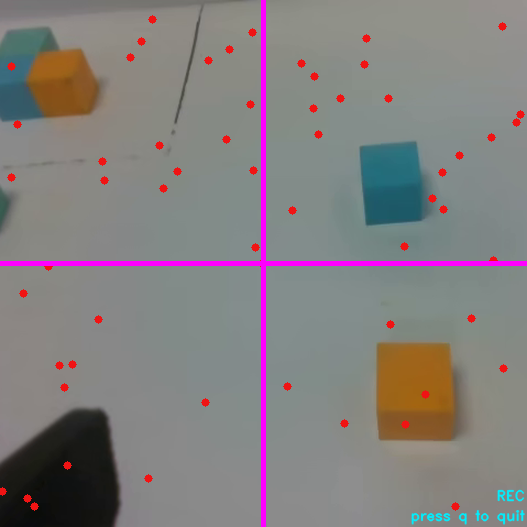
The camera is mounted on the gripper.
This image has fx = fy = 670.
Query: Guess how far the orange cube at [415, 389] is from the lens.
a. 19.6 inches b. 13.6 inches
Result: b.
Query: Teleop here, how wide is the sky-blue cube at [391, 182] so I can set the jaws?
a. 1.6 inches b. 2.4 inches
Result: a.
